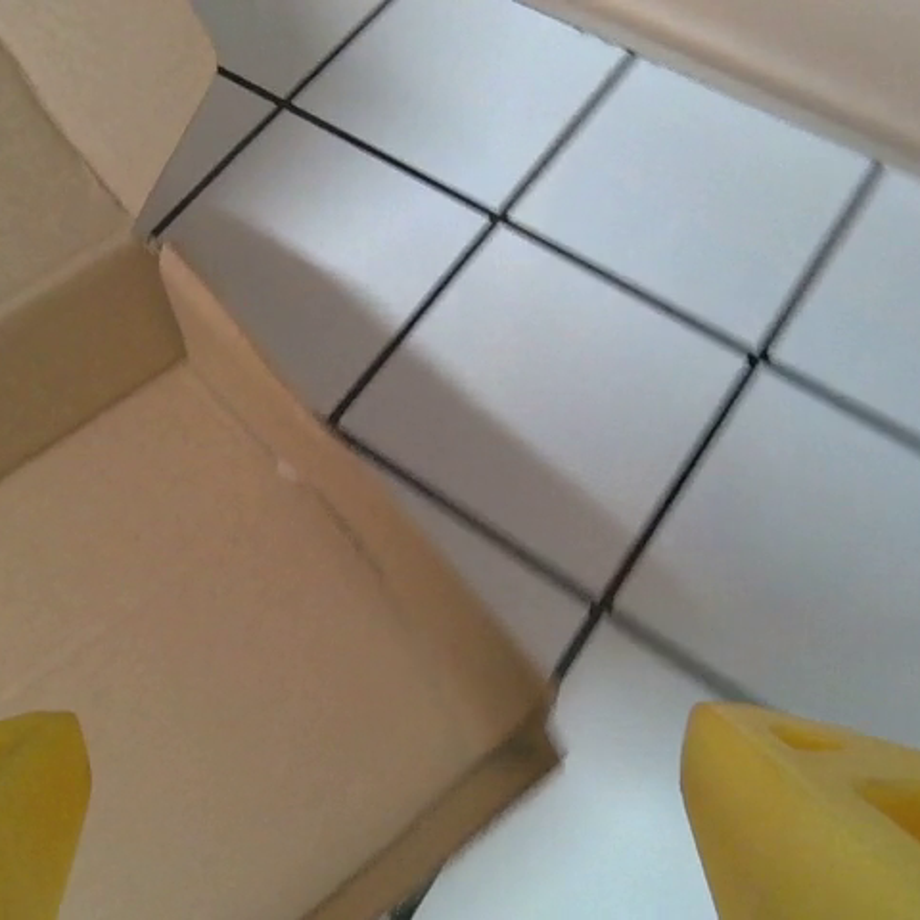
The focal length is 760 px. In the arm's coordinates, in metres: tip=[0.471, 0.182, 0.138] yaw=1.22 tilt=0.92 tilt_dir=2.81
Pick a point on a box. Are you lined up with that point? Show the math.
Box: pixel (45, 493)
Going straight down, the gripper lands at: (395, 794)
Offset right in the image ≈ -0.110 m
Offset up in the image ≈ 0.090 m
Image right, in the arm's axes = (cos(yaw), sin(yaw)) = (cos(1.22), sin(1.22)) = (0.344, 0.939)
Image up, in the arm's axes = (-sin(yaw), cos(yaw)) = (-0.939, 0.344)
Move = offset right · image right + offset up · image up = -0.110 · (0.344, 0.939) + 0.090 · (-0.939, 0.344) = (-0.122, -0.072) m
New position = tip + move = (0.471, 0.182) + (-0.122, -0.072) = (0.349, 0.110) m
Length of the move = √((-0.122)² + (-0.072)²) = 0.142 m
Lined up (within 0.02 m)? 0.142 ≥ 0.02, so no
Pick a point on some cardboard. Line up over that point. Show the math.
Cardboard: pixel (878, 75)
Going straight down, the gripper lands at: (395, 794)
Offset right in the image ≈ 0.183 m
Offset up in the image ≈ 0.236 m
Image right, in the arm's axes = (cos(yaw), sin(yaw)) = (cos(1.22), sin(1.22)) = (0.344, 0.939)
Image up, in the arm's axes = (-sin(yaw), cos(yaw)) = (-0.939, 0.344)
Move = offset right · image right + offset up · image up = 0.183 · (0.344, 0.939) + 0.236 · (-0.939, 0.344) = (-0.159, 0.253) m
New position = tip + move = (0.471, 0.182) + (-0.159, 0.253) = (0.312, 0.435) m
Length of the move = √((-0.159)² + 0.253²) = 0.299 m
Lined up already (within 0.02 m)? 0.299 ≥ 0.02, so no
